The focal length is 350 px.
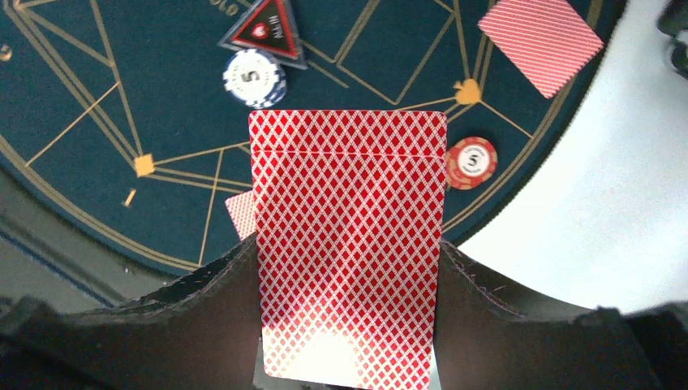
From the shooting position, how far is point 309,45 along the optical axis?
28.9 centimetres

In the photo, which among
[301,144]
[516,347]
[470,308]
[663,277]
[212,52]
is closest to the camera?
[516,347]

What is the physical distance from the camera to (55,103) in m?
0.292

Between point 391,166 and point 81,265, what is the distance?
1.113ft

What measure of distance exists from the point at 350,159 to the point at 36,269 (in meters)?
0.362

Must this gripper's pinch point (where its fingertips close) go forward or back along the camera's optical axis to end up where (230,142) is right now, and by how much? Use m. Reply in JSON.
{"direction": "forward", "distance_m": 0.152}

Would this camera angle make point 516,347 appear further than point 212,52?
No

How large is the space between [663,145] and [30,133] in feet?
1.833

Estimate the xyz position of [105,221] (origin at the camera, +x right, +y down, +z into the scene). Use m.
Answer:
(-0.217, 0.023, 0.311)

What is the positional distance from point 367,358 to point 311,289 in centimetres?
3.3

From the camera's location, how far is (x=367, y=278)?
11.8cm

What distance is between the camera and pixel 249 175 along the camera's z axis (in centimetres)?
30.7

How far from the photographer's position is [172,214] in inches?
12.25

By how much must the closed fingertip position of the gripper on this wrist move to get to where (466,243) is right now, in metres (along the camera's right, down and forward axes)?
(0.112, 0.026, 0.174)

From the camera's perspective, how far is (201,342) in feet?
0.250

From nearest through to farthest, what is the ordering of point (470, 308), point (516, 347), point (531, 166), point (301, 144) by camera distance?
1. point (516, 347)
2. point (470, 308)
3. point (301, 144)
4. point (531, 166)

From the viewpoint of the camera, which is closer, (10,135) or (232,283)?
(232,283)

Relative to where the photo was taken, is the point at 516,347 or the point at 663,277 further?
the point at 663,277

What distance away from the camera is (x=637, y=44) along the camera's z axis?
0.974ft

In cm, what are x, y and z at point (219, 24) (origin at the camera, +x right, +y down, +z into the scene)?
(-10.5, -14.0, 28.5)

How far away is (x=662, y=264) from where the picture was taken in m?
0.333

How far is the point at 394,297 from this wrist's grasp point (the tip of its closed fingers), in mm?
39

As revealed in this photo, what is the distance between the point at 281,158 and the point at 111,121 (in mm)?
262

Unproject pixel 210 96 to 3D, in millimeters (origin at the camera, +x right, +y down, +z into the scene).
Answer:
(-116, -84, 295)

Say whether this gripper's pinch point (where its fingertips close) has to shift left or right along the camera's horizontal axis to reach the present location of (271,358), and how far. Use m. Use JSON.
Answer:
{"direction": "left", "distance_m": 0.028}

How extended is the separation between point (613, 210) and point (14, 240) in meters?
0.550

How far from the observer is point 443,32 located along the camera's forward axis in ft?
0.950
